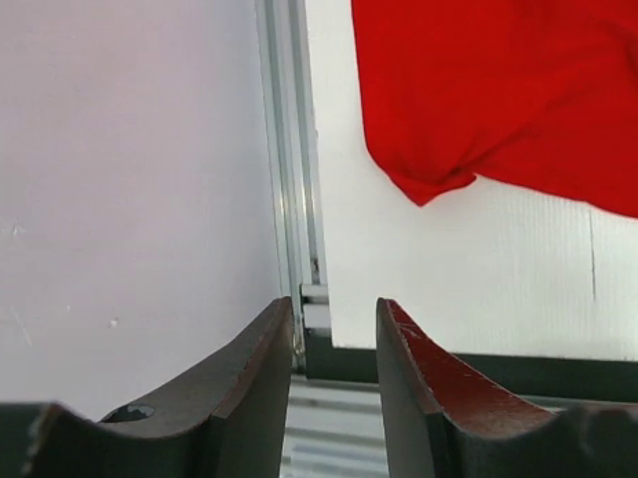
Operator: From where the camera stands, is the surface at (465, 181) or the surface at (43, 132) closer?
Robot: surface at (43, 132)
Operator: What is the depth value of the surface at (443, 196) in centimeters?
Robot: 41.3
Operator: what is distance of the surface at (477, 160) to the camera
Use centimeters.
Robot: 39.5
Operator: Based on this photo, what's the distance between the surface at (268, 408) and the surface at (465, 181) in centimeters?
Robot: 33.2
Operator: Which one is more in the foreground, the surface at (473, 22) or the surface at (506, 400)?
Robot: surface at (506, 400)
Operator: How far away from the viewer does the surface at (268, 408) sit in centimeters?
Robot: 9.5
